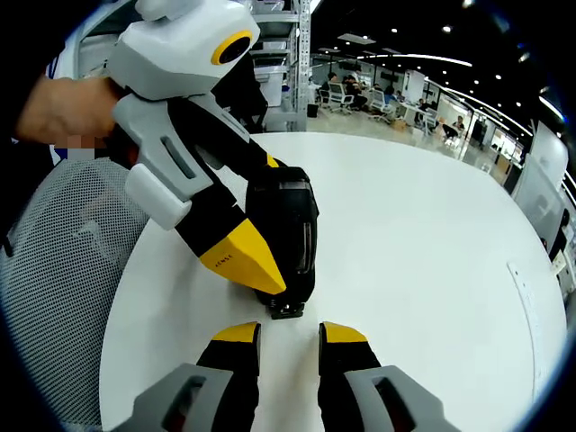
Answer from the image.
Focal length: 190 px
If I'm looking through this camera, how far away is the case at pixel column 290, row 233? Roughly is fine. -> It's about 4 in away.
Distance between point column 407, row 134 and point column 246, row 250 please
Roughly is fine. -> Best guess: 175 in.
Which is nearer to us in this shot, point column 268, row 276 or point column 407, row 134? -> The nearer one is point column 268, row 276.
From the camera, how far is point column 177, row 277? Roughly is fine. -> About 6 in from the camera.
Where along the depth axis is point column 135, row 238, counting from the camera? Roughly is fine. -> It's 8 in away.
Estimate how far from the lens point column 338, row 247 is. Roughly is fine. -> The camera is 7 in from point column 338, row 247.
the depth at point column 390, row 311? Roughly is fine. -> I'd estimate 5 in.
